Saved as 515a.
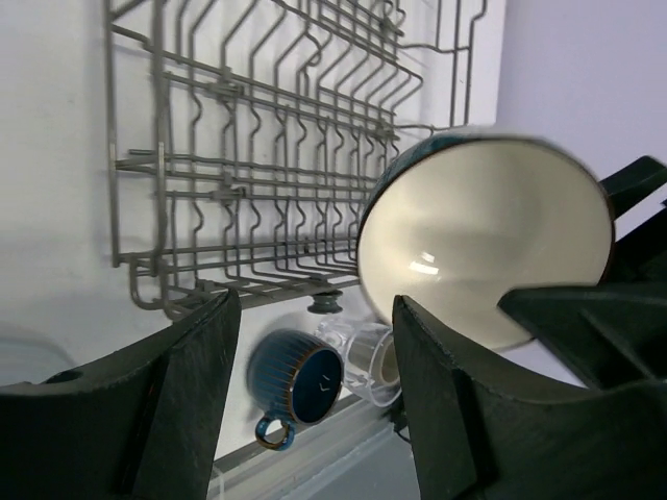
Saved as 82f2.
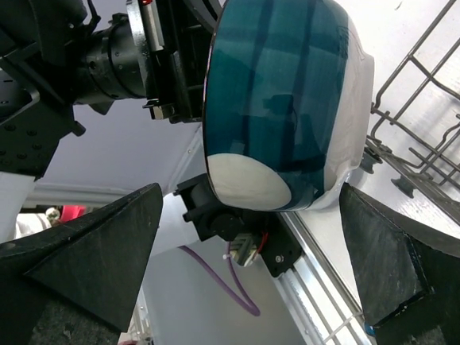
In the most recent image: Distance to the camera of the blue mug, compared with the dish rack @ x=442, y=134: closer.
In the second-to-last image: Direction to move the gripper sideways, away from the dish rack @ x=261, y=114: right.
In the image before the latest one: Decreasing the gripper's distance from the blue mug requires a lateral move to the left.
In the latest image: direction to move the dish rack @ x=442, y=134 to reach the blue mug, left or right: left
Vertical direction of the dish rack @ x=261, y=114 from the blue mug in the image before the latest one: up
